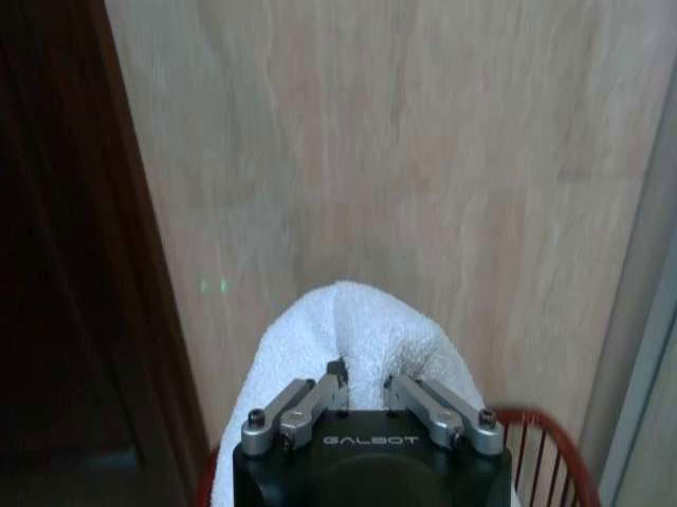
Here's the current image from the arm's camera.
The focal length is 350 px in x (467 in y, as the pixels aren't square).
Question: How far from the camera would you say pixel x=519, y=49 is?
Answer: The depth is 31.5 cm.

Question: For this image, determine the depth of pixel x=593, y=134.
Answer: Roughly 33.8 cm.

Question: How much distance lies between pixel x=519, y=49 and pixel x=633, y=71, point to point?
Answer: My estimate is 10.8 cm.

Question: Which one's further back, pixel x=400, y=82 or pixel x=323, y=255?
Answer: Pixel x=323, y=255 sits farther back.

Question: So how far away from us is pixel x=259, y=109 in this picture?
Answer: Roughly 33.7 cm.

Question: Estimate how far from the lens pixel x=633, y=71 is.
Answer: Somewhere near 31.9 cm.

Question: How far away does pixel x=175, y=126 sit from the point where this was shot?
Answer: About 34.3 cm.

